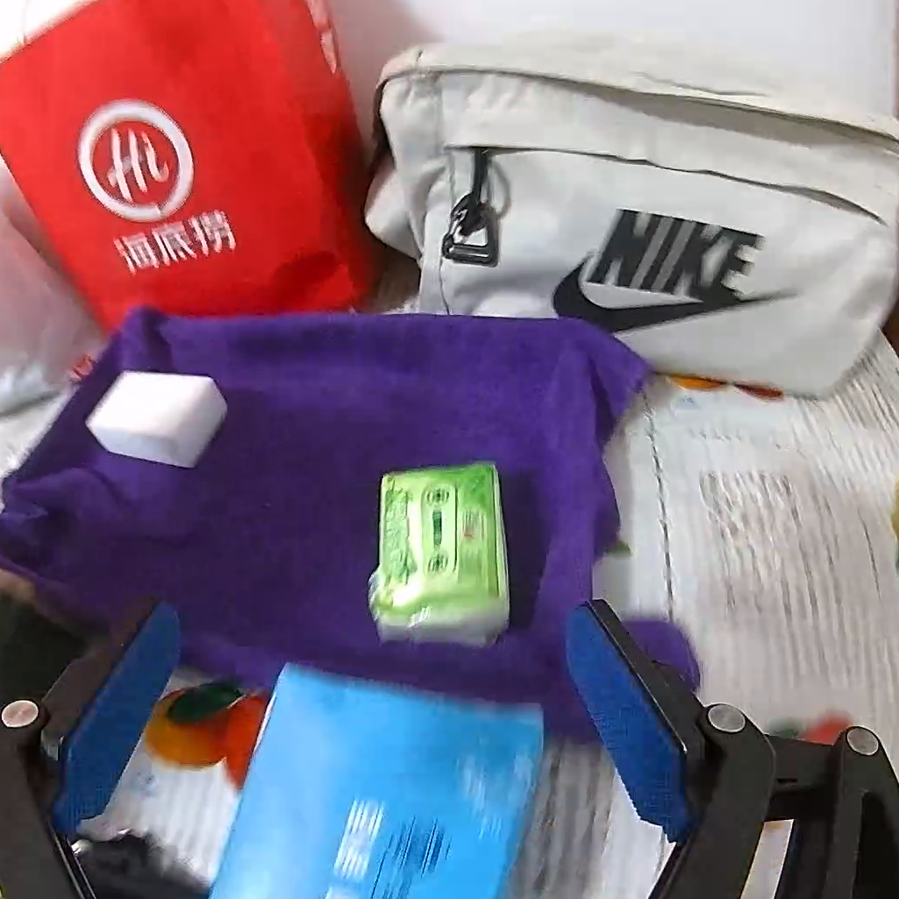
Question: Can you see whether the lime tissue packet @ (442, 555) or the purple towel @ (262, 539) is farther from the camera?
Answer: The purple towel.

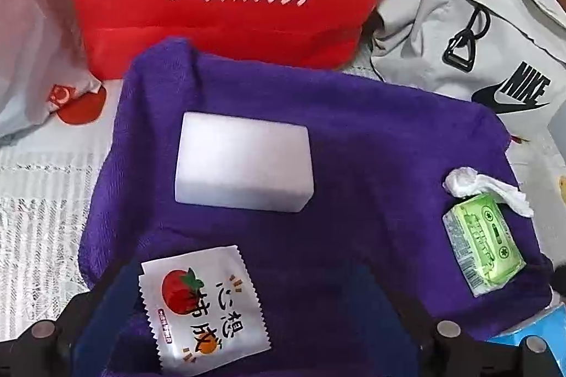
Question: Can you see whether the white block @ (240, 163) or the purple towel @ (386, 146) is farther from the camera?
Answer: The purple towel.

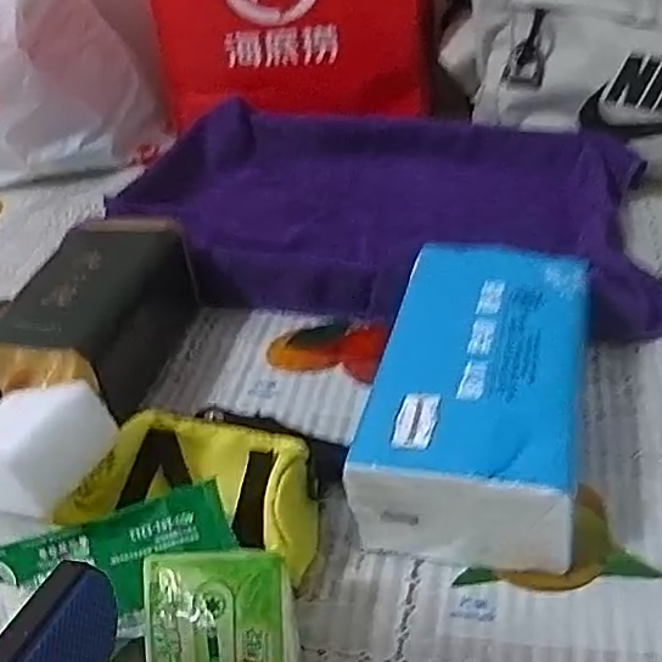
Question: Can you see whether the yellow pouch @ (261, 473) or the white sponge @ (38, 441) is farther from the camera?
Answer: The yellow pouch.

